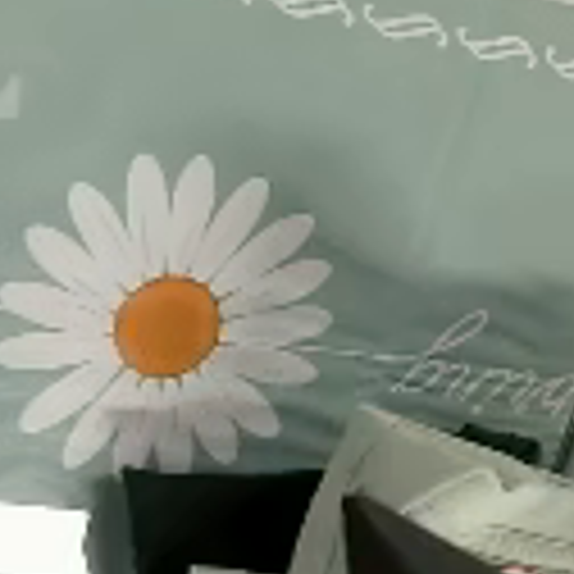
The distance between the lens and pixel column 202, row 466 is 384 millimeters.
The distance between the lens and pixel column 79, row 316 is 345 millimeters.
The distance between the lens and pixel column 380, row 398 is 402 millimeters.
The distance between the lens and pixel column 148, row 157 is 335 millimeters.
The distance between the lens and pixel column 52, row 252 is 334 millimeters.
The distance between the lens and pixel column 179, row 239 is 350 millimeters.
